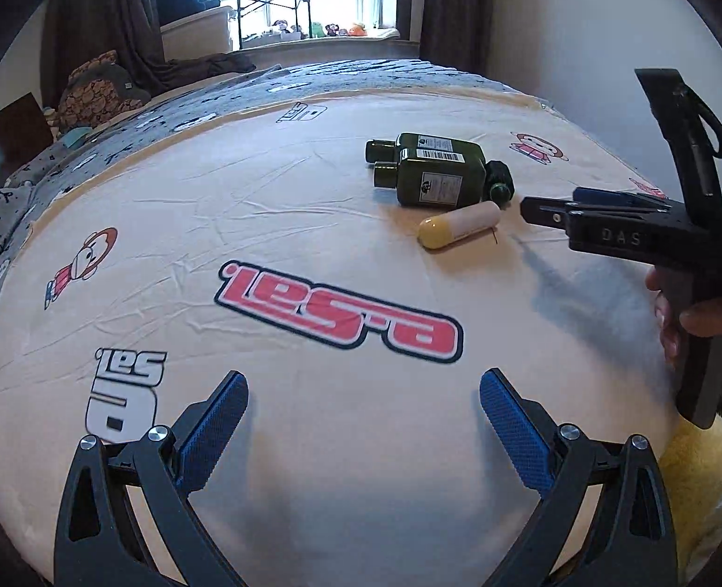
depth to point column 321, row 193: 22.6 cm.
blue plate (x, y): Blue plate not visible.
